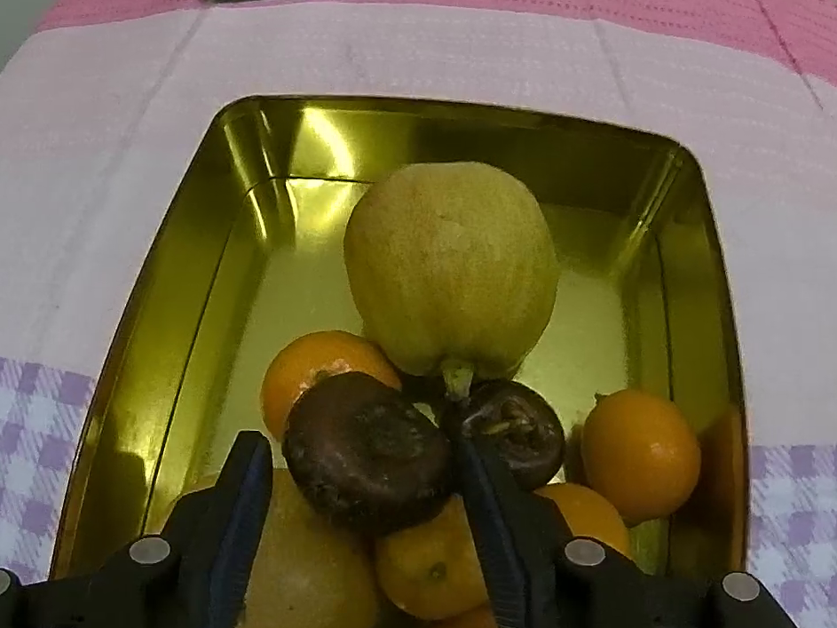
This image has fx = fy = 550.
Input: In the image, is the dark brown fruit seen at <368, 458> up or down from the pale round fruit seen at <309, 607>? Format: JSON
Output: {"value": "up"}
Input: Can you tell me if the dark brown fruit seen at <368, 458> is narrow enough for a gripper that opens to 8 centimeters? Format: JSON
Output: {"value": true}
